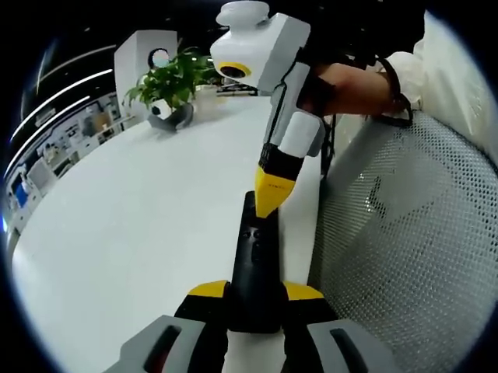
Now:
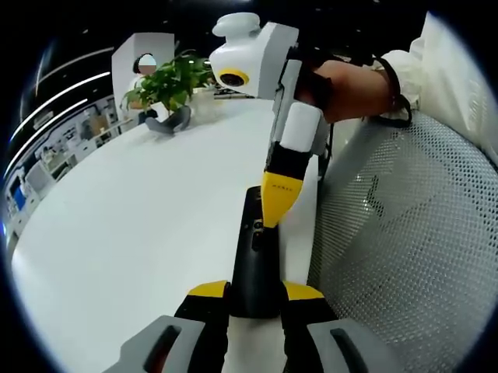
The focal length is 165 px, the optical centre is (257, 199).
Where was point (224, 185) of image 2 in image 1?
[225, 183]
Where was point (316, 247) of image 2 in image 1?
[317, 247]
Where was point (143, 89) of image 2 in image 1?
[145, 86]
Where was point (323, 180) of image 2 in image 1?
[325, 179]
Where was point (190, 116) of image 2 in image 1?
[192, 113]
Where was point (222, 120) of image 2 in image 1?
[225, 117]
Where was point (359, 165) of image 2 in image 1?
[361, 165]
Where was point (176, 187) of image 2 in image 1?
[177, 185]
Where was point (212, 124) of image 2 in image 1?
[214, 122]
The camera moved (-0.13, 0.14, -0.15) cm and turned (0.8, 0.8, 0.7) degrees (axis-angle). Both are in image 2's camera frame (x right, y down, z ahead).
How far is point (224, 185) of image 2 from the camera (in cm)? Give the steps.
Match in image 1: (225, 183)
Lens distortion: small
Without the rotation = (225, 183) rotated by (-0.8, -0.8, -0.7) degrees = (222, 186)
Shift in x = 222 - 224 = -2 px, too small to triangulate
Estimated depth: about 23.6 cm
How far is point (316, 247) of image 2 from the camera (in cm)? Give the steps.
Match in image 1: (317, 247)
Lens distortion: small
Without the rotation = (317, 247) rotated by (-0.8, -0.8, -0.7) degrees = (315, 249)
Shift in y = 249 - 247 = 2 px, too small to triangulate
Estimated depth: about 17.1 cm
